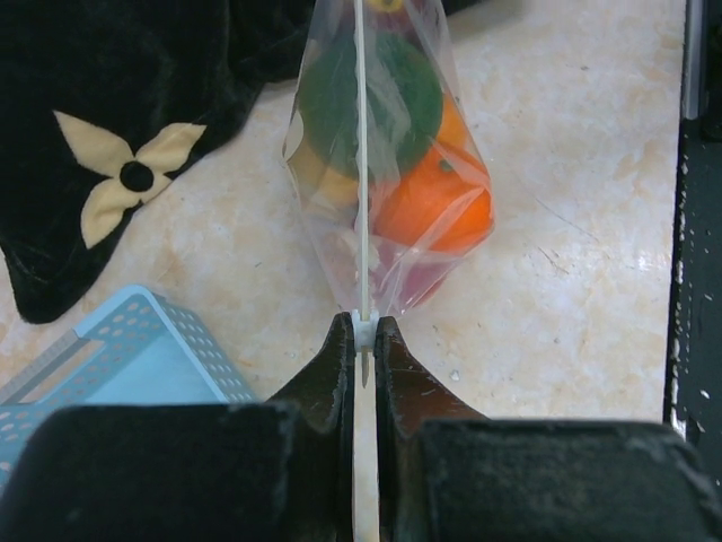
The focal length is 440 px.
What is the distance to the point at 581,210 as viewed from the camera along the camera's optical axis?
39.0 centimetres

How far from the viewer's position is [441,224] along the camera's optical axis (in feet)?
0.812

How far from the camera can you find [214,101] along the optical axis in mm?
411

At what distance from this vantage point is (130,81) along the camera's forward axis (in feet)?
1.194

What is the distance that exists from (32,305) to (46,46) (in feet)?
0.753

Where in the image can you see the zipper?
(361, 203)

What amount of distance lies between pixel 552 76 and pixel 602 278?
20.1 cm

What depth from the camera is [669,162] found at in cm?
38.8

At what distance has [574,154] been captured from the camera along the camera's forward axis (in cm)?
40.2

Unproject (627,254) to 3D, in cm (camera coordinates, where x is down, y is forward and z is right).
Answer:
(-1.5, 37.6, 22.5)

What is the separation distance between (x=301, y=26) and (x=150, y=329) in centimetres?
31.3

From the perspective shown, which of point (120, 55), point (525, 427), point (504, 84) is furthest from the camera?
point (504, 84)

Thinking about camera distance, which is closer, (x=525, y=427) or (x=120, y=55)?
(x=525, y=427)

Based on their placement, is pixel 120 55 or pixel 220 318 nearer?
pixel 120 55

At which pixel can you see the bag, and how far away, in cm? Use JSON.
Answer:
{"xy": [389, 169], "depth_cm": 23.1}

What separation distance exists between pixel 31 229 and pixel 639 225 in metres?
0.529

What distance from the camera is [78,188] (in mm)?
393

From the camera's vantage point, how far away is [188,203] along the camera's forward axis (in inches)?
17.49

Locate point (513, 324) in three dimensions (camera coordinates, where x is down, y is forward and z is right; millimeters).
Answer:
(45, 376, 126)
